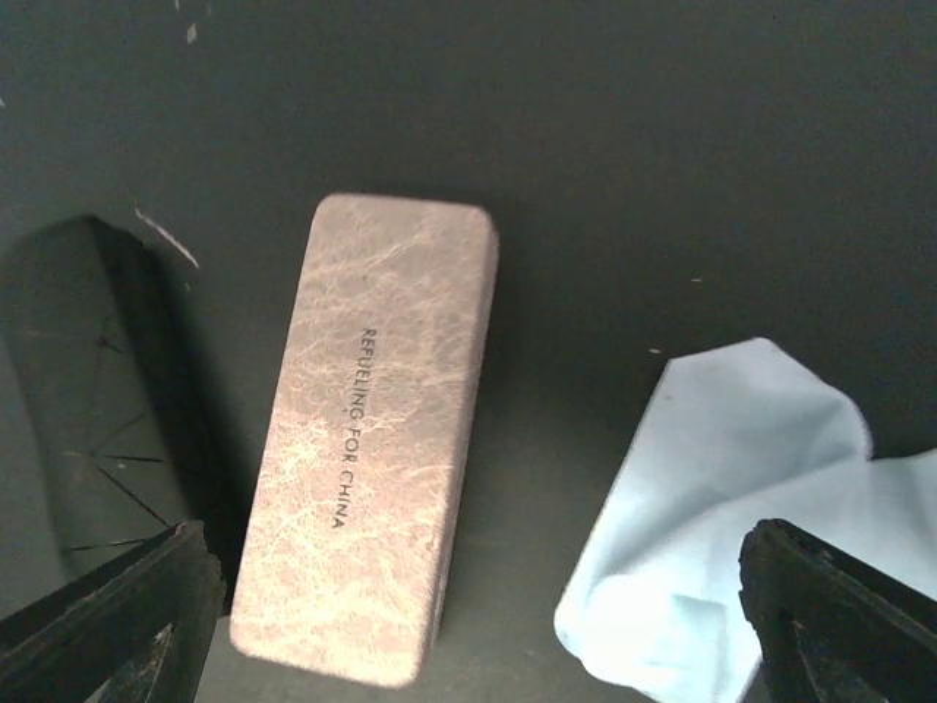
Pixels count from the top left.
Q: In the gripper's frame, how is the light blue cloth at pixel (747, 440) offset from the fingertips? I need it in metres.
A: right 0.099, down 0.047 and forward 0.102
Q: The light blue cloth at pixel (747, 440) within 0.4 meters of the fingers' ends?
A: yes
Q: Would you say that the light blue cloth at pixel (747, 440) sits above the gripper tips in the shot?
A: yes
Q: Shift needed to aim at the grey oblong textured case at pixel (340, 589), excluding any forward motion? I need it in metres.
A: left 0.042 and down 0.074
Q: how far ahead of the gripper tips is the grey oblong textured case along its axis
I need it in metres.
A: 0.057
